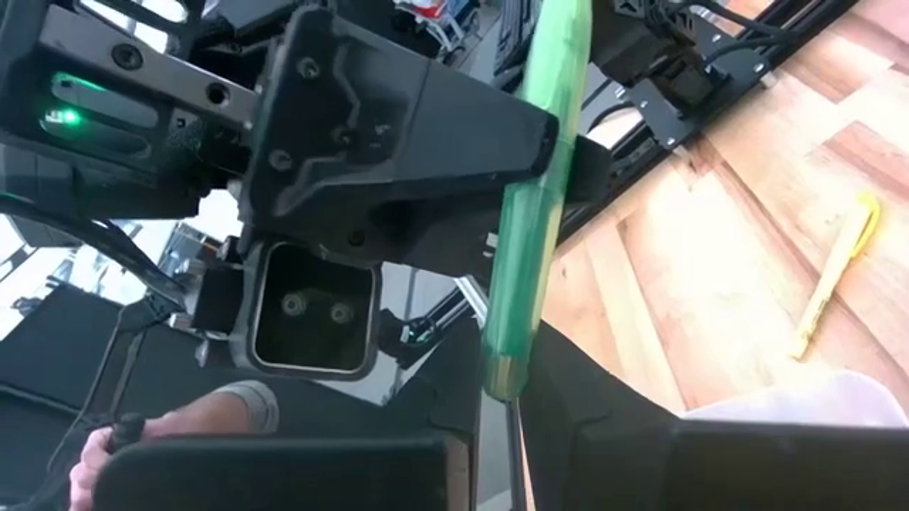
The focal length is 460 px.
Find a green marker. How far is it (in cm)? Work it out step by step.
Position in the image: (560, 47)
Endpoints: (506, 194), (563, 203)
Apparent size = √((563 − 506)² + (203 − 194)²) = 58 px
True size ≈ 1.1 cm
Depth = focal length × true size ÷ apparent size = 460 × 1.1 ÷ 58 = 8.7 cm
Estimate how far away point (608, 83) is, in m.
0.76
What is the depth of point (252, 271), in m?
0.15
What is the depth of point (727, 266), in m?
0.42
